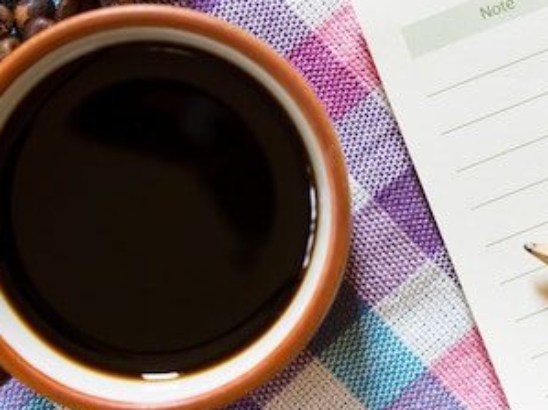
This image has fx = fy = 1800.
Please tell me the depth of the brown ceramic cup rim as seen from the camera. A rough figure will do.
about 0.35 m

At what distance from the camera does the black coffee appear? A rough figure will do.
about 0.36 m

